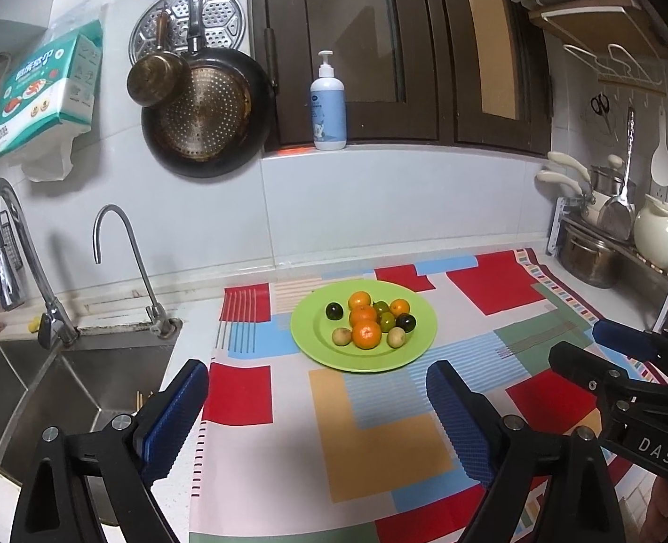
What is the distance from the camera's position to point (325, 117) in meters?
0.442

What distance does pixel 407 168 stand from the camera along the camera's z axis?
1.649 feet

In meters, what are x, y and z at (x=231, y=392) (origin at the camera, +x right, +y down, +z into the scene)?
(-0.126, 0.150, 0.321)

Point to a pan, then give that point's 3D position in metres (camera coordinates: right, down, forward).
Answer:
(207, 112), at (-0.186, -0.242, 0.356)

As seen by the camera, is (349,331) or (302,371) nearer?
(302,371)

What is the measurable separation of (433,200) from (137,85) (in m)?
0.554

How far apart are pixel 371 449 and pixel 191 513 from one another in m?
0.194

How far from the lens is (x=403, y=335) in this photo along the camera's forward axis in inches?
14.77

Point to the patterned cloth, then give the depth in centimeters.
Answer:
(368, 448), 25.6 centimeters

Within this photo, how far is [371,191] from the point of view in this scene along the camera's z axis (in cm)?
51.2

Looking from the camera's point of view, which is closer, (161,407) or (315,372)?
(161,407)

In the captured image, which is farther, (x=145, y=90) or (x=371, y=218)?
(x=371, y=218)

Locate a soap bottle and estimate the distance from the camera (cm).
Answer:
[329,104], 43.0 cm

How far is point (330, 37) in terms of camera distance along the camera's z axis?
43.0cm

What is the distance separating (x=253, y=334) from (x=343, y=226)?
9.99 inches

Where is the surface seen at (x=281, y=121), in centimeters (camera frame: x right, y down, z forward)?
(-9.5, -28.3, 48.4)

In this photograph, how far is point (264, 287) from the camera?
52.7 cm

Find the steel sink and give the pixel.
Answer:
[63,396]

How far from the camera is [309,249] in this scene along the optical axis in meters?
0.543

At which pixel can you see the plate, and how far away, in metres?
(419,335), 0.393 metres

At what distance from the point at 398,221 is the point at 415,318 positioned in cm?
22.0

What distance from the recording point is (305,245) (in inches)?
21.20
